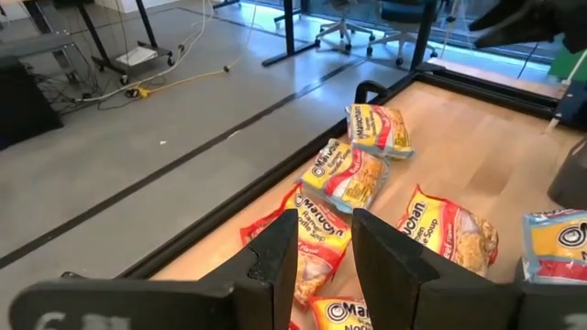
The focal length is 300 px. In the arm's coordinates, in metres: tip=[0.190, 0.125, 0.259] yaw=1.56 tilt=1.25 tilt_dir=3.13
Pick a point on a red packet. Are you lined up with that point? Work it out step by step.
Red packet: at (312, 240)
Where the gripper would land if lowered vertically: below the picture
Gap right in the picture ≈ 0.009 m
Gap up in the picture ≈ 0.159 m
Picture right, in the arm's axes = (cos(yaw), sin(yaw)) = (cos(1.56), sin(1.56)) = (0.011, 1.000)
Picture up, in the arm's axes = (-sin(yaw), cos(yaw)) = (-1.000, 0.011)
Move = gap right × picture right + gap up × picture up = 0.009 × (0.011, 1.000) + 0.159 × (-1.000, 0.011) = (-0.159, 0.011) m
Goal = tip + move = (0.190, 0.125) + (-0.159, 0.011) = (0.031, 0.136) m
Distance to move = √((-0.159)² + 0.011²) = 0.159 m
Lined up (within 0.02 m)? 0.159 ≥ 0.02, so no
